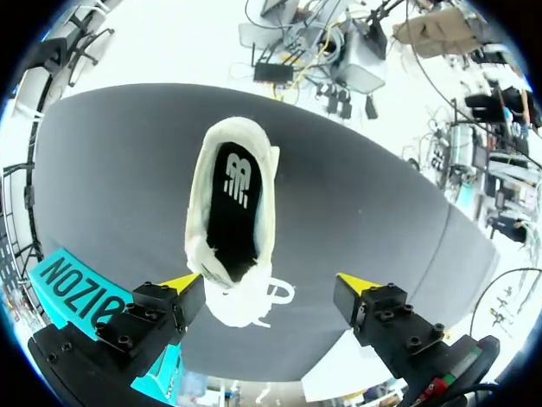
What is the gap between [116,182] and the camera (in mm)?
220

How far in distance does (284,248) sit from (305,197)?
82 millimetres

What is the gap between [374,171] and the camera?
0.26 metres

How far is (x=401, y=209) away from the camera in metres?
0.28

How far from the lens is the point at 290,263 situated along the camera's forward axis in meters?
0.28

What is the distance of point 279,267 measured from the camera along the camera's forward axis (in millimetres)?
274

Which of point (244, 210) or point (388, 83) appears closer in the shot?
point (244, 210)

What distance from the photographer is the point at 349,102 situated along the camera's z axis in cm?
80.5

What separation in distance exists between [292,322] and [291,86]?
967 mm

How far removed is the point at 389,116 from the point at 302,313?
1319 mm

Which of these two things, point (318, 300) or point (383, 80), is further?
point (383, 80)

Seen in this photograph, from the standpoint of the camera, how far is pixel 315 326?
31.5 centimetres

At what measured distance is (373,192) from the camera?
0.870ft

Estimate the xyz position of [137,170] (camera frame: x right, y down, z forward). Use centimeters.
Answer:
(-20.3, -5.3, 22.2)

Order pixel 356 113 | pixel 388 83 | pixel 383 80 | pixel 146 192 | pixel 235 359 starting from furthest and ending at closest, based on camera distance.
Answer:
pixel 388 83 > pixel 356 113 > pixel 383 80 > pixel 235 359 > pixel 146 192

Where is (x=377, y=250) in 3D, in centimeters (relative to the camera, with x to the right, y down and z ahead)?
(19.7, 8.6, 28.9)

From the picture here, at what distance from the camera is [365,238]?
281 millimetres

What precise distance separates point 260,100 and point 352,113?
33.47 inches

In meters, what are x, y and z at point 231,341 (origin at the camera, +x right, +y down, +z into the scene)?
(-0.087, 0.297, 0.306)

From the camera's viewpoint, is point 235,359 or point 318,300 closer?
point 318,300

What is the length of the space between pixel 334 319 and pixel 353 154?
1.072 ft

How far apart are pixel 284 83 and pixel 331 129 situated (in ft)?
2.43

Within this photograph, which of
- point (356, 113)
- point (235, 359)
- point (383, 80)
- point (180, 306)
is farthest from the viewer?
point (356, 113)
